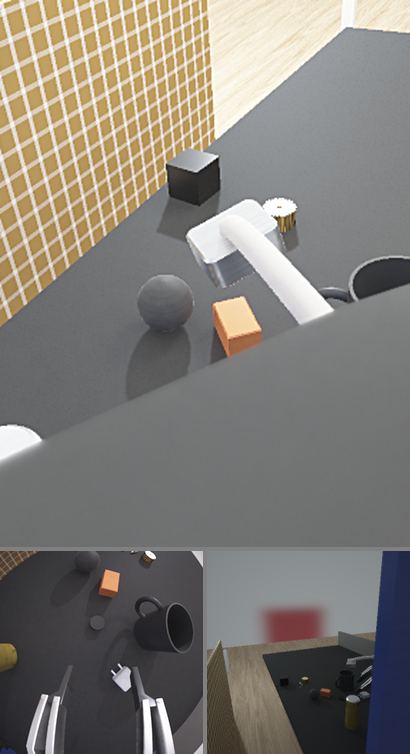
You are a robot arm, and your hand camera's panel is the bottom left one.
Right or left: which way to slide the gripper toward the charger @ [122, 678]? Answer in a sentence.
For the charger @ [122, 678], it's right.
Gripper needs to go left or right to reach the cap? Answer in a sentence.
Pretty sure it's left.
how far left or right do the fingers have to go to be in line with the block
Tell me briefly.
0.7 centimeters right or so.
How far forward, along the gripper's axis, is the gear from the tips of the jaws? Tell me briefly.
About 26.8 centimeters, forward only.
